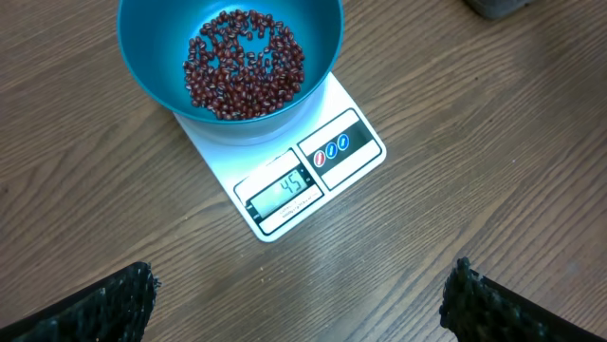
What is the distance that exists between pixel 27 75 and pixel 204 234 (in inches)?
9.94

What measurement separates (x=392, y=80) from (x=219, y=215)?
0.23 m

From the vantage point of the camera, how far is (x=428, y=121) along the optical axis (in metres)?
0.33

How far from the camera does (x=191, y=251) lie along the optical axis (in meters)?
0.29

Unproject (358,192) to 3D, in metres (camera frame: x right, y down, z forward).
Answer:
(0.054, 0.021, 0.314)

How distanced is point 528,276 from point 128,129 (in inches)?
17.04

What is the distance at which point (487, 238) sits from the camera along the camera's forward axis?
31.2 centimetres

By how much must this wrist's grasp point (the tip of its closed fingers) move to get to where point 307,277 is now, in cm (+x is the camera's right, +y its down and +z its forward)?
(0.4, 6.8, 20.0)

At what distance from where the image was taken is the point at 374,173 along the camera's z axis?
31.9 cm

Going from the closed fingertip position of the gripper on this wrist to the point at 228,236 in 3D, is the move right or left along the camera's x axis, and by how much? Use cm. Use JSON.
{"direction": "left", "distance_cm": 7.3}

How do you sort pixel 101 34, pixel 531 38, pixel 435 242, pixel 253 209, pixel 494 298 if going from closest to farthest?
1. pixel 494 298
2. pixel 253 209
3. pixel 435 242
4. pixel 101 34
5. pixel 531 38

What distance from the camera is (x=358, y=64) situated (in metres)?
0.34

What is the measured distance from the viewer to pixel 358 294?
295 millimetres

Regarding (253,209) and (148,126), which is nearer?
(253,209)

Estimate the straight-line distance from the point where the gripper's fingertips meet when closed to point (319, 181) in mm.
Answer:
203

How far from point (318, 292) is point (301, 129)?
15.6 cm

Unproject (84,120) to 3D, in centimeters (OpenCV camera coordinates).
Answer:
(-22.6, -5.3, 31.3)

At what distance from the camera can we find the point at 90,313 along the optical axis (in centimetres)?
6.9

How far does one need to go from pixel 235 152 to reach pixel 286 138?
5.0 centimetres

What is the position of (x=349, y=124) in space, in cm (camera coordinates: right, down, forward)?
(4.4, -4.6, 30.6)

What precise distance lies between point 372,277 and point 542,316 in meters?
0.25

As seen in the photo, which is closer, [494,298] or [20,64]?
[494,298]

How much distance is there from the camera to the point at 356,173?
0.30 m

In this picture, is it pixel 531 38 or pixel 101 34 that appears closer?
pixel 101 34

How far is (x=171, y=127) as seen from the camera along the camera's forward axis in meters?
0.32

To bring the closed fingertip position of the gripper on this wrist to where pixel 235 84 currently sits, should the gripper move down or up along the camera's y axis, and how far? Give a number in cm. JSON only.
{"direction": "up", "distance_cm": 11.4}

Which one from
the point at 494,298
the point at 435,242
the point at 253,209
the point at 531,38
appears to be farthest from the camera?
the point at 531,38
